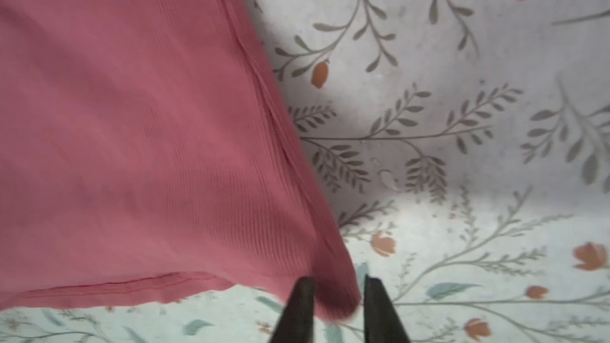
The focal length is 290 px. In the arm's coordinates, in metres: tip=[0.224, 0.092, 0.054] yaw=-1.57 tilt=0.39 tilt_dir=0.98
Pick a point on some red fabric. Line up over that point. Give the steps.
Red fabric: at (126, 183)
Where the gripper would land: (367, 221)
Offset right in the image ≈ -0.127 m
Offset up in the image ≈ 0.009 m
Image right, in the arm's axes = (cos(yaw), sin(yaw)) = (cos(-1.57), sin(-1.57)) = (0.001, -1.000)
Image up, in the arm's axes = (-sin(yaw), cos(yaw)) = (1.000, 0.001)
Move = offset right × image right + offset up × image up = -0.127 × (0.001, -1.000) + 0.009 × (1.000, 0.001) = (0.009, 0.127) m
New position = tip + move = (0.224, 0.092) + (0.009, 0.127) = (0.233, 0.219) m
Length of the move = √(0.009² + 0.127²) = 0.127 m
Already lined up (within 0.02 m)? 0.127 ≥ 0.02, so no
